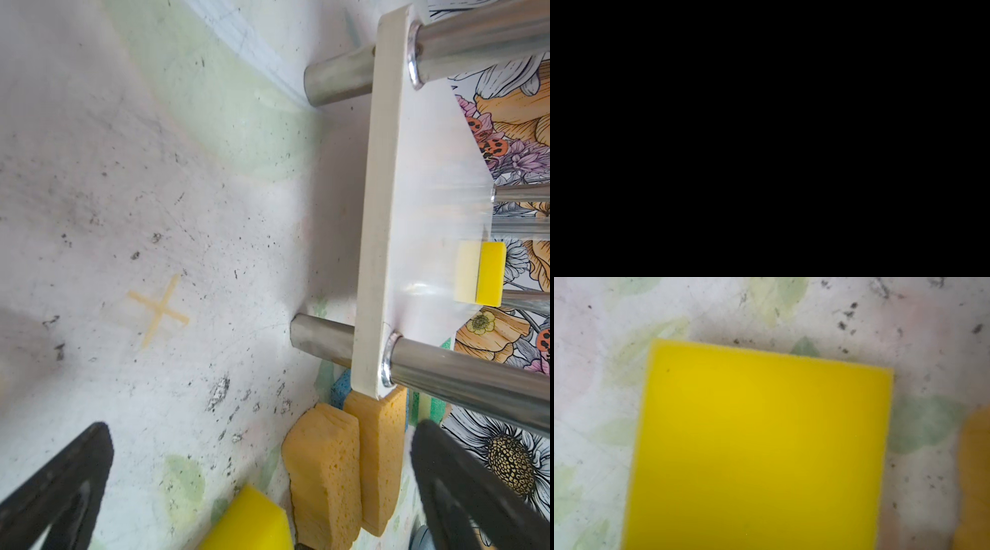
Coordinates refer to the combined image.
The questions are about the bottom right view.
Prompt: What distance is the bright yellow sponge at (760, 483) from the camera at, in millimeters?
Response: Around 93 mm.

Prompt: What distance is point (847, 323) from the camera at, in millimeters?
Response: Around 124 mm.

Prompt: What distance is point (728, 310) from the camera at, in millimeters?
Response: Around 124 mm.

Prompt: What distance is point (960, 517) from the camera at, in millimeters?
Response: Around 122 mm.

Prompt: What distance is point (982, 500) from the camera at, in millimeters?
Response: Around 106 mm.

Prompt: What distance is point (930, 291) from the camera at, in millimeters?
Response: Around 124 mm.

